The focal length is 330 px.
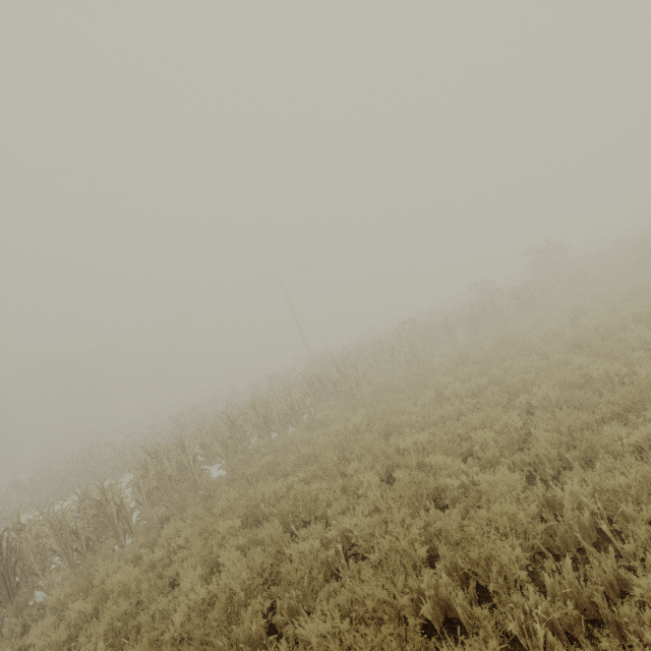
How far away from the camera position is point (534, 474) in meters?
4.84

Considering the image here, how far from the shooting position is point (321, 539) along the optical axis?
5129mm

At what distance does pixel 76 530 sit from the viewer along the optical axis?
7715 millimetres

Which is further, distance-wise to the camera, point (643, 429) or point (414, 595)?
point (643, 429)

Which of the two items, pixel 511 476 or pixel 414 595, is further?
pixel 511 476

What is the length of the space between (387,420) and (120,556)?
6.75 meters

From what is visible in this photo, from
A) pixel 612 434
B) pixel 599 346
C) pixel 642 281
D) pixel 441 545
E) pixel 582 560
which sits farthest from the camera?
pixel 642 281

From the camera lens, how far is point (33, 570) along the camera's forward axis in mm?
7293

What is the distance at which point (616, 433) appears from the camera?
191 inches

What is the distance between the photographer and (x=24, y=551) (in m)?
7.62

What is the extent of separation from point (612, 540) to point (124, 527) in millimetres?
10017

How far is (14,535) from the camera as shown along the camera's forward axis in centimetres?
829

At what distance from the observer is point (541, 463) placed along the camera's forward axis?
197 inches

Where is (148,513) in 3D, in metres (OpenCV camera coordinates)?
(-4.67, 4.94, 8.56)

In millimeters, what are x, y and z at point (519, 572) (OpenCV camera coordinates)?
(1850, 2355, 3107)

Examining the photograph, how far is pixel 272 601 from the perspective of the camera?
4203mm

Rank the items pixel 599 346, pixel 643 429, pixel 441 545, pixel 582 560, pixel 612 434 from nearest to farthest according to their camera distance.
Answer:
pixel 582 560 < pixel 441 545 < pixel 643 429 < pixel 612 434 < pixel 599 346

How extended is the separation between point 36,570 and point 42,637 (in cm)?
353

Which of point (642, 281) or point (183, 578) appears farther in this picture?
point (642, 281)

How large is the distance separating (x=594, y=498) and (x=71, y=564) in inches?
411
